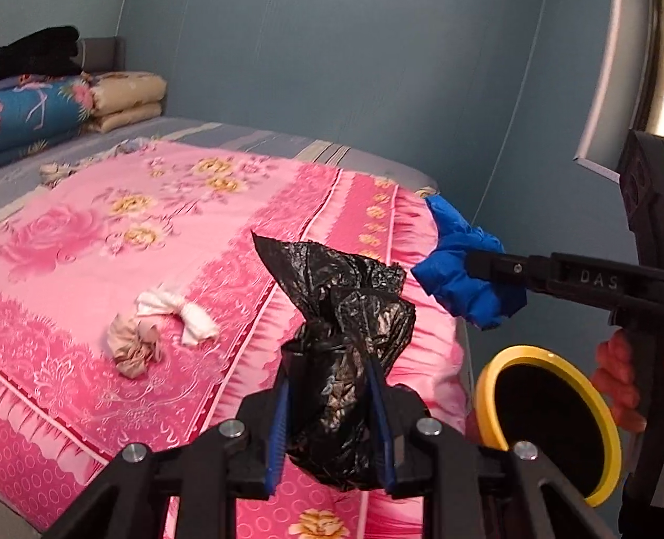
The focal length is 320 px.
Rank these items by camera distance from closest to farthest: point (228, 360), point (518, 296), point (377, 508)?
point (518, 296)
point (377, 508)
point (228, 360)

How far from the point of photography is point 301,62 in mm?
1526

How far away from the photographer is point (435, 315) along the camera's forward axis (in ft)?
1.831

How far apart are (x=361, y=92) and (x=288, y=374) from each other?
1760mm

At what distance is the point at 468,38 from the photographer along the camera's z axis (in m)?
1.257

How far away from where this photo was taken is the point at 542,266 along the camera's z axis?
14.1cm

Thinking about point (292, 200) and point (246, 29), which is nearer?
point (292, 200)

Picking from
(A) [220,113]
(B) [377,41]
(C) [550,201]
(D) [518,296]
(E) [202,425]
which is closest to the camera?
(D) [518,296]

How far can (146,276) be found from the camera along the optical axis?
1.580 ft

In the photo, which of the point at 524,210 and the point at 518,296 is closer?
the point at 518,296

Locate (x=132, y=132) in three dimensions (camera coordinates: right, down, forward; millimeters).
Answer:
(-1022, -724, 1329)

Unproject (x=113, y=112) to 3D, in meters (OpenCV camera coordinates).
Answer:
(-1.180, -0.877, 1.310)

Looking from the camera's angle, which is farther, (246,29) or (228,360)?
(246,29)

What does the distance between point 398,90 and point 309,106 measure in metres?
0.497

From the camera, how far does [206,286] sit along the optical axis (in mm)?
497

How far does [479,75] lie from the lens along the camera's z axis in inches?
52.95

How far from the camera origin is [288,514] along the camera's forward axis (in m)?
0.234

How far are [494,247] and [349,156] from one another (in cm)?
139.7

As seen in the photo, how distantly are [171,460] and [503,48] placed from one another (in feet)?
6.343

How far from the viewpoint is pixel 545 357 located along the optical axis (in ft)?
1.361

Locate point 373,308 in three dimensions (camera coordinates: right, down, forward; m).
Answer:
(0.018, 0.017, 0.143)

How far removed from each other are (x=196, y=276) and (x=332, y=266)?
42.5cm

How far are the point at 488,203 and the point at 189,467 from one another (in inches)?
69.85
